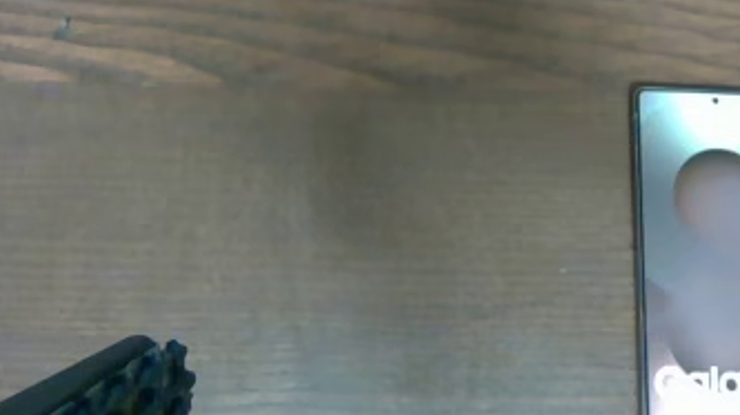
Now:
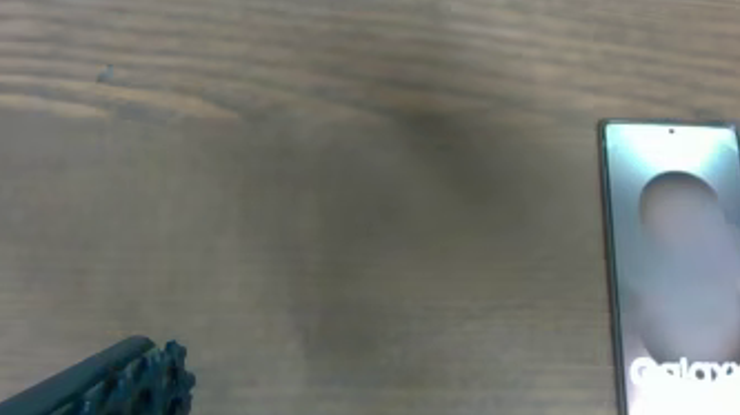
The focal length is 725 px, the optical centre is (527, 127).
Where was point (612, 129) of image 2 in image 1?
[647, 98]
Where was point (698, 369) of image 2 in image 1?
[730, 379]
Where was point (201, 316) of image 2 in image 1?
[182, 314]
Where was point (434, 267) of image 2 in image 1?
[440, 258]
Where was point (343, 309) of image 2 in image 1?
[339, 307]
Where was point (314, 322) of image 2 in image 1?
[307, 322]
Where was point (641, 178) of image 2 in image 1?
[677, 157]
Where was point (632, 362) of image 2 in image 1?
[657, 371]
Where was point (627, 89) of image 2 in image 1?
[667, 46]
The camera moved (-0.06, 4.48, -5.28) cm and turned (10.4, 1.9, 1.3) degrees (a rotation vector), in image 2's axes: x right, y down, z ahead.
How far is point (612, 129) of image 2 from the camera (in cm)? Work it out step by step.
In image 1: (647, 98)
Lens distortion: small
Corrected for the turn = (647, 98) rotated by (-10.4, -1.9, -1.3) degrees = (624, 228)
Parallax in y = 228 - 129 = 99 px
Pixels from centre = 228 - 127 = 101 px
Depth = (focal length * move down - pixels from centre * move ahead) / parallax = (725 * 4.48 - 101 * (-5.28)) / 99 = (3248 - (-533.28)) / 99 = 3781.28 / 99 = 38.2 cm
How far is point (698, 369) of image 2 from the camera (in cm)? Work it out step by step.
In image 1: (730, 379)
Lens distortion: small
Corrected for the turn = (730, 379) rotated by (-10.4, -1.9, -1.3) degrees = (728, 530)
Parallax in y = 530 - 369 = 161 px
Pixels from centre = 530 - 127 = 403 px
Depth = (focal length * move down - pixels from centre * move ahead) / parallax = (725 * 4.48 - 403 * (-5.28)) / 161 = (3248 - (-2127.84)) / 161 = 5375.84 / 161 = 33.4 cm
